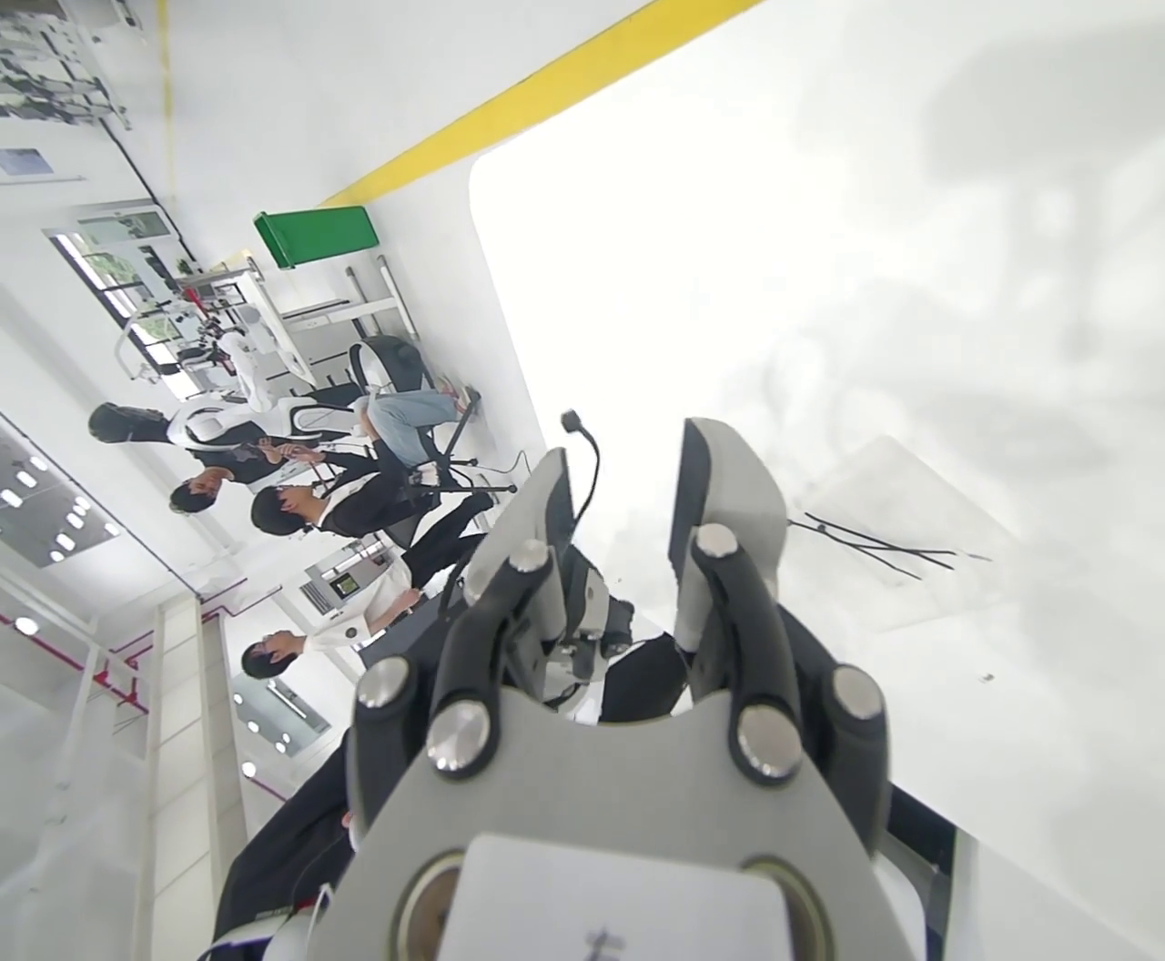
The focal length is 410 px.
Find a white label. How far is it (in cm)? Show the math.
Location: (627, 896)
Edge pixels: (453, 898), (785, 898)
Apparent size = 785 − 453 = 332 px
Actual size ≈ 3.6 cm
Depth = focal length × actual size / apparent size = 410 × 3.6 / 332 = 4.4 cm
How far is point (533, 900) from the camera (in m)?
0.04
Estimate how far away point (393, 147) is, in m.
1.68
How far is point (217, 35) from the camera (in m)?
2.38
